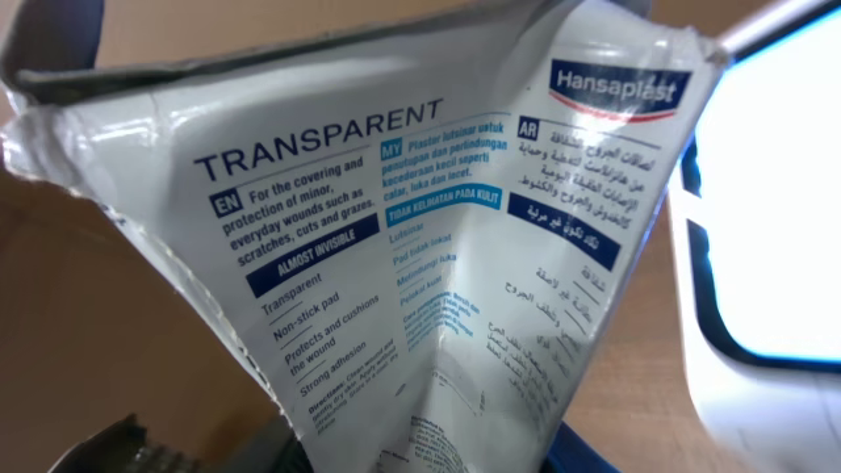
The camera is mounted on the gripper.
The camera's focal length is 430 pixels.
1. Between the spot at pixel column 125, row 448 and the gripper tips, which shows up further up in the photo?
the gripper tips
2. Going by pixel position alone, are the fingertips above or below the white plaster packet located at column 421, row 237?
below
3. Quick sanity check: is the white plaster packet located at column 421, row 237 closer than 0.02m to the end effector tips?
no
